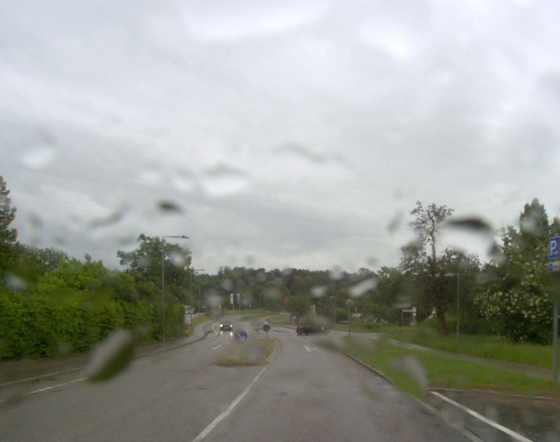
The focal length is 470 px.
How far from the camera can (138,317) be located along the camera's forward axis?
100 ft

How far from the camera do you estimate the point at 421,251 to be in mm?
32972

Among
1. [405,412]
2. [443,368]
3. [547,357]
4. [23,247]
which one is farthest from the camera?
[23,247]

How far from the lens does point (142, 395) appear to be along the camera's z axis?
434 inches

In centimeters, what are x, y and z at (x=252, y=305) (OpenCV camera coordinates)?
(-109, 348, 1958)

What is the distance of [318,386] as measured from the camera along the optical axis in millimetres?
11989

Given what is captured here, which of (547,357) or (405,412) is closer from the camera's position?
(405,412)

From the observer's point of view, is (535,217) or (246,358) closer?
(246,358)

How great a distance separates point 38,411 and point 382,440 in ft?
23.1

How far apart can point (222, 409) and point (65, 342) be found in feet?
49.1

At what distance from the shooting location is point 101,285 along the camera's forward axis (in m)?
29.7

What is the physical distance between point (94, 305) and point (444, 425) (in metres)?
21.4

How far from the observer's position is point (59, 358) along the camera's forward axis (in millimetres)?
20345

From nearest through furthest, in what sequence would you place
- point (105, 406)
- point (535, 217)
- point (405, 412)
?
point (405, 412) < point (105, 406) < point (535, 217)

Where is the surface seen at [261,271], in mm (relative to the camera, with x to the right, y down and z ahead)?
(-714, 2119, 19842)

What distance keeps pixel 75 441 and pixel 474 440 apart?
5567mm

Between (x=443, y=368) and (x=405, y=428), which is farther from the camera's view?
(x=443, y=368)

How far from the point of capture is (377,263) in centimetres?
4446

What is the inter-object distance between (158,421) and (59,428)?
1.53m

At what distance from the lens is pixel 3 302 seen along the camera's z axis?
17.0 meters

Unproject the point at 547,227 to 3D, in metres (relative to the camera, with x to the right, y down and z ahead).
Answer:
(18.22, 0.40, 31.52)

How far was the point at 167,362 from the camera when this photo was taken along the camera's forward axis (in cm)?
2143

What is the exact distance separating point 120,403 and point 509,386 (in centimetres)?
838
